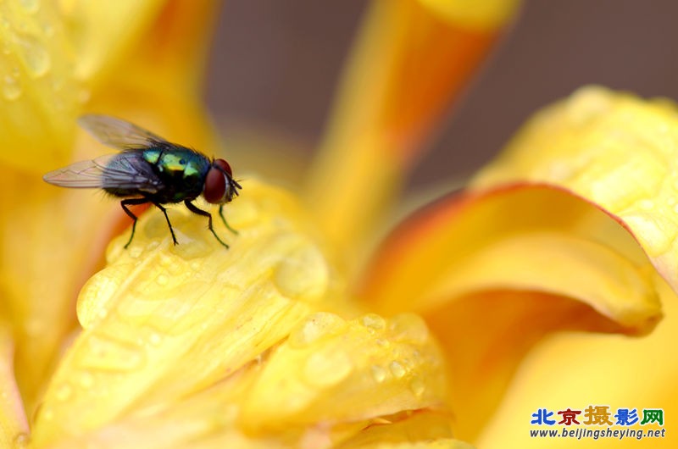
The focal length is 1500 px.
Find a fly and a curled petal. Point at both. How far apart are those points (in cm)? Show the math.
Fly: pixel (149, 172), depth ≈ 7.5 cm
Curled petal: pixel (512, 281), depth ≈ 7.9 cm
Offset in the image plane ≈ 2.0 cm
Depth offset = 7.9 - 7.5 = 0.4 cm
Straight-line distance = √(offset in the image plane² + depth offset²) = √(2.0² + 0.4²) = 2.0 cm
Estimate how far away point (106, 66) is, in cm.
8.2
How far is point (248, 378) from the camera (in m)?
0.07
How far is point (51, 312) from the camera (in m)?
0.08
